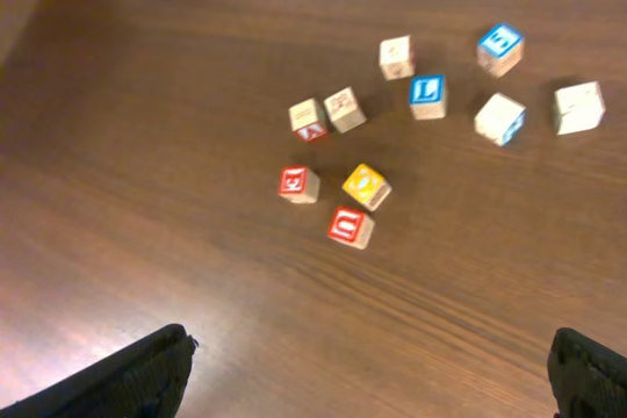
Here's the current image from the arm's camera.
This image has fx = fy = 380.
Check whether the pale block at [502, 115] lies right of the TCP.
yes
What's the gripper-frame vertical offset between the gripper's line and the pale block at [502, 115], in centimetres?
0.7 centimetres up
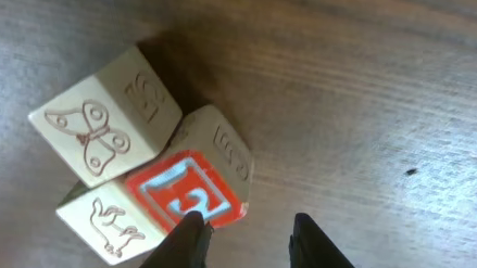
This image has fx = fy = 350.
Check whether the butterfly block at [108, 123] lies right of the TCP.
no
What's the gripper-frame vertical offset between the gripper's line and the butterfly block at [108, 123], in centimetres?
2.3 centimetres up
